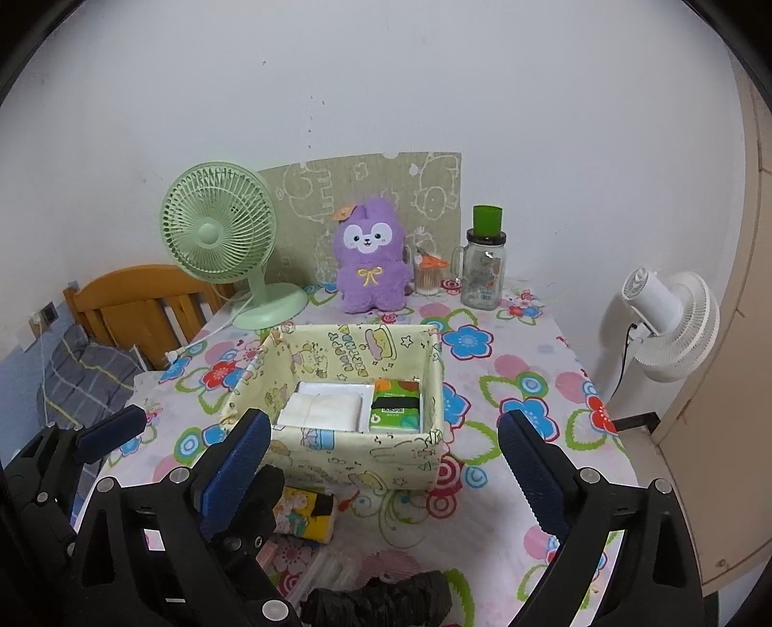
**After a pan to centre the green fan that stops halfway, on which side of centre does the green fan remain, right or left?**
left

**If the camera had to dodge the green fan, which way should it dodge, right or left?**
right

